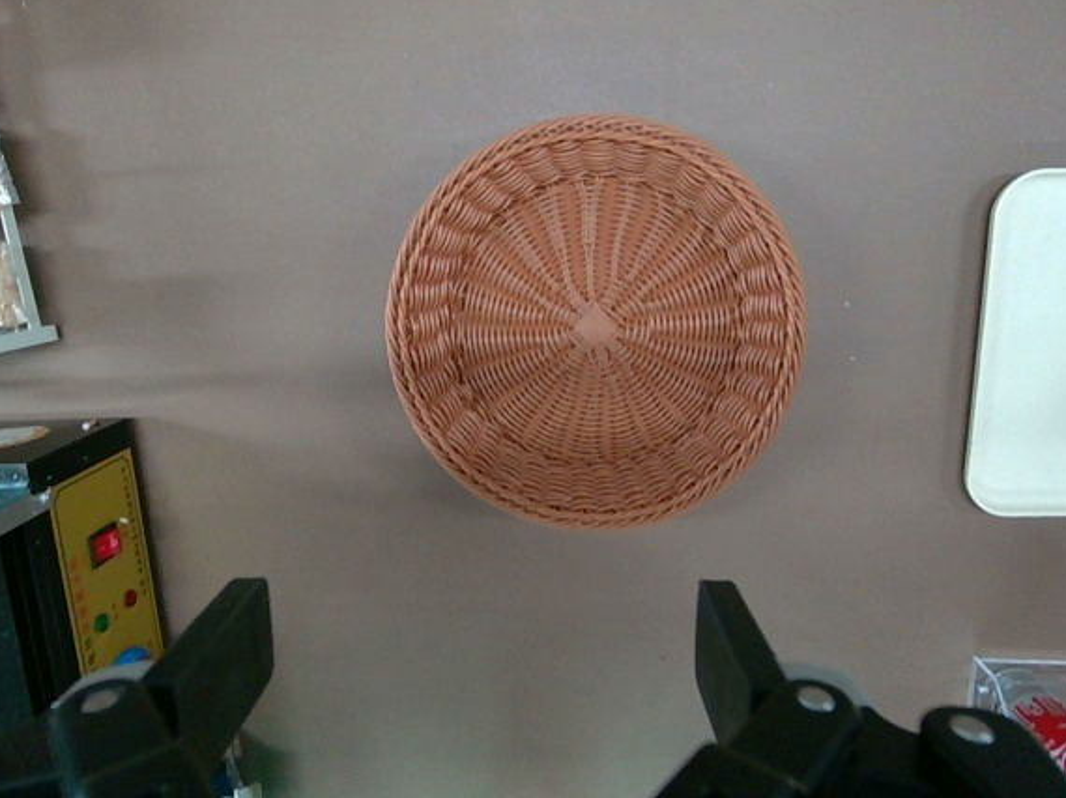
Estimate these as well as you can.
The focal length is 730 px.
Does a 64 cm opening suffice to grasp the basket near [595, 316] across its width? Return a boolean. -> true
